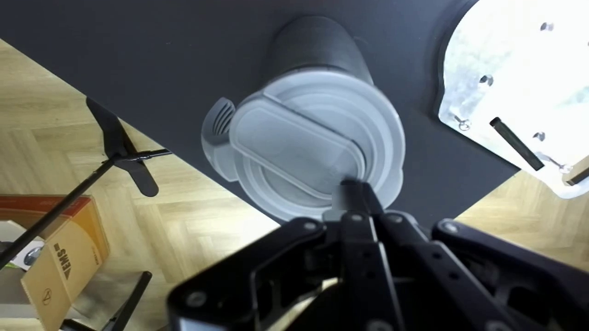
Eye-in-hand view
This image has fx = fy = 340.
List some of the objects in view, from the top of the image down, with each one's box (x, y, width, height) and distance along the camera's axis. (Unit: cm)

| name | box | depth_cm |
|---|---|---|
| white metal plate | [439, 0, 150, 198] | 35.5 |
| black tripod stand | [0, 98, 172, 233] | 119.9 |
| cardboard box | [0, 196, 110, 135] | 129.3 |

